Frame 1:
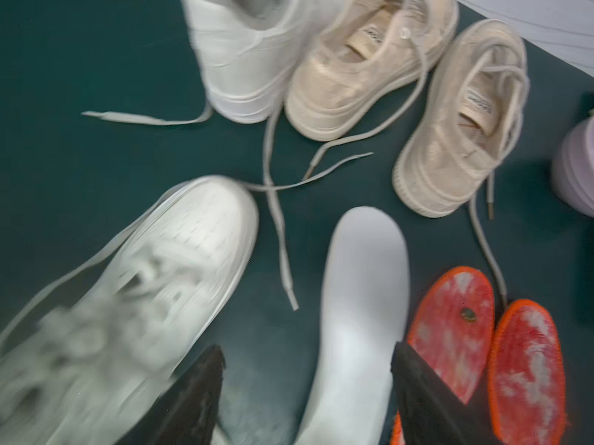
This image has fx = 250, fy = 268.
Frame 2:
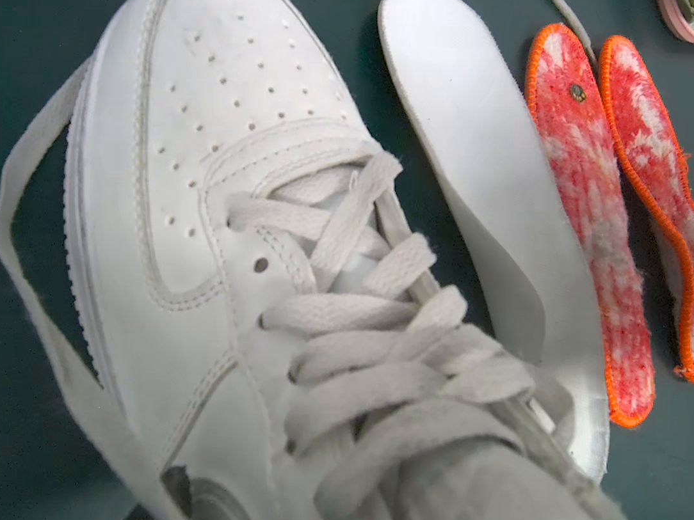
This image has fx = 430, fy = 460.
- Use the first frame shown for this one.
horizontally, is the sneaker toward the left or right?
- right
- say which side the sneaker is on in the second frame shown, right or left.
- left
